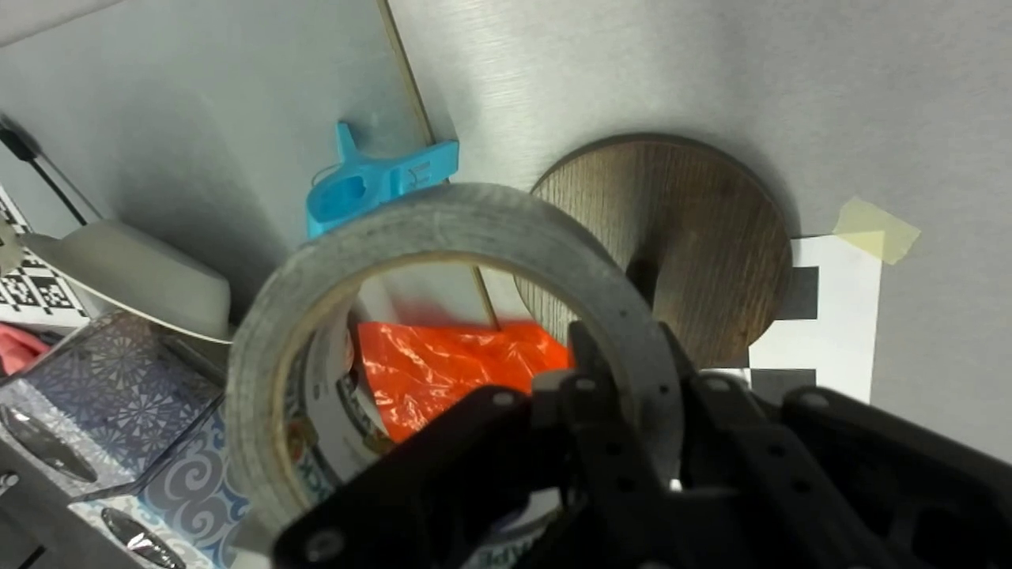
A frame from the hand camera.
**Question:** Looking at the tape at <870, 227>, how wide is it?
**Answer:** Around 23 mm, I'd say.

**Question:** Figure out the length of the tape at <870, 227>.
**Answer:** I make the tape at <870, 227> about 44 mm.

